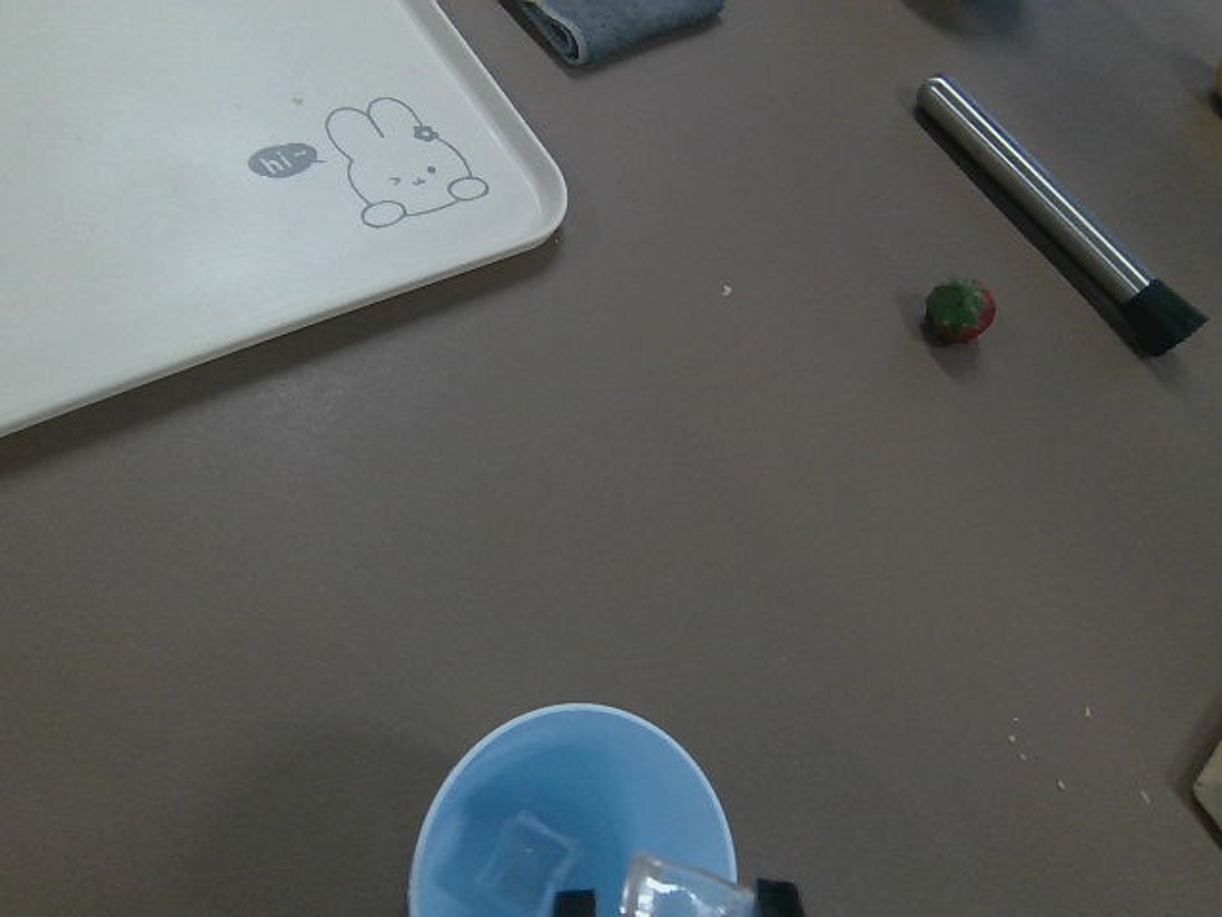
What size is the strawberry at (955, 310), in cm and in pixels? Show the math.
True size ≈ 3.1 cm
Edges: (927, 310), (995, 310)
Size in the image = 995 - 927 = 68 px
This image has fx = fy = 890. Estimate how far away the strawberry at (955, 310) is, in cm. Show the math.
Distance from the camera = focal length * true size / size in the image = 890 * 3.1 / 68 = 40.6 cm
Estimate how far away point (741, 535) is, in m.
0.355
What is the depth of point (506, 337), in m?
0.359
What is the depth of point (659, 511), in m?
0.347
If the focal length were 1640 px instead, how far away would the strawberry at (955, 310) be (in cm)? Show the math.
Distance from the camera = focal length * true size / size in the image = 1640 * 3.1 / 68 = 74.8 cm
